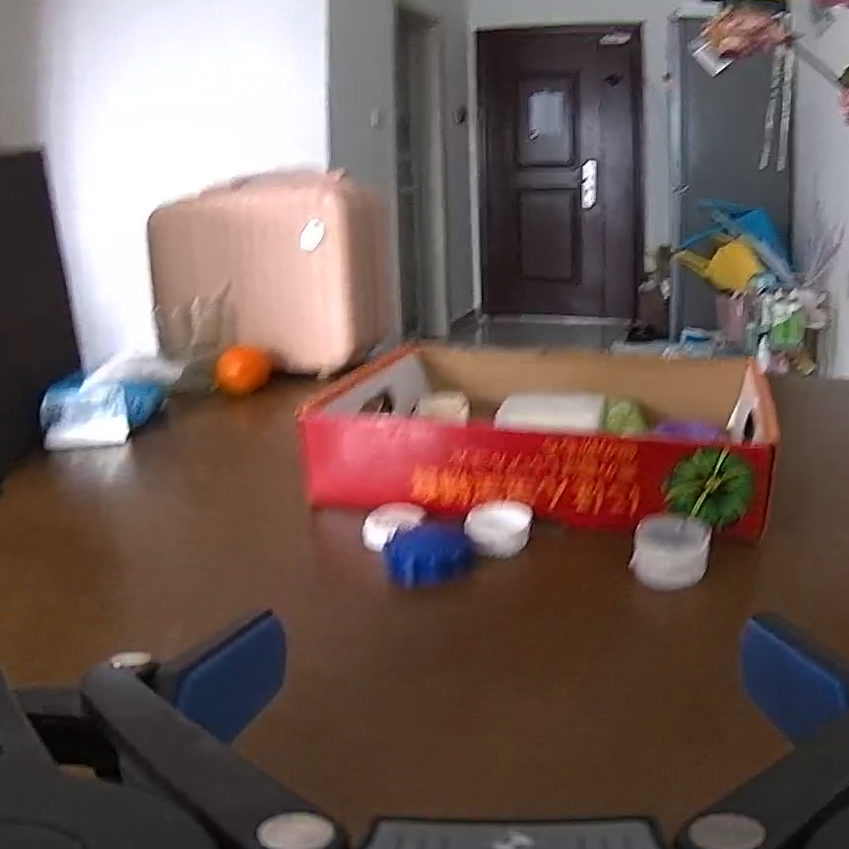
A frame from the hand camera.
Ranking the box and the blue round lid by depth, the farther comes out as the box.
A grasp on the blue round lid requires a jaw opening of about 2.0 inches.
